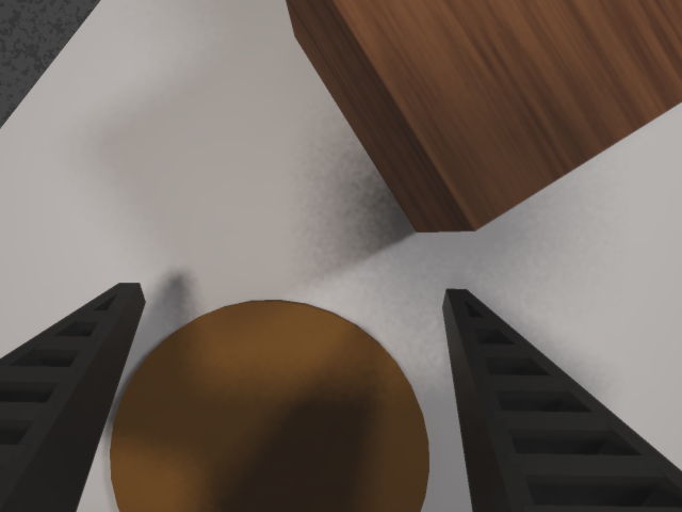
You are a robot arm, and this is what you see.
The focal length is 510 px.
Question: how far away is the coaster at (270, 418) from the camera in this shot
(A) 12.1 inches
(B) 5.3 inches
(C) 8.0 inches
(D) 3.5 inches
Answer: B

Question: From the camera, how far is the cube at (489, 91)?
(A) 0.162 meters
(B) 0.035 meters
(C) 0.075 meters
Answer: C

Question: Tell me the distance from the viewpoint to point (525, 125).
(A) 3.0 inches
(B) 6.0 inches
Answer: A

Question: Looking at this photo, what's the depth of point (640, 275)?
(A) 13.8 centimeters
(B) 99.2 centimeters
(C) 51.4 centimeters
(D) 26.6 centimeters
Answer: A

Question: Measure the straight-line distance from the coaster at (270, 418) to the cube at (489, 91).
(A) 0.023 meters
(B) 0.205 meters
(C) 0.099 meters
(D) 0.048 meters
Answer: C

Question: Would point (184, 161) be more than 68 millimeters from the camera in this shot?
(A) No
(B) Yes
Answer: B

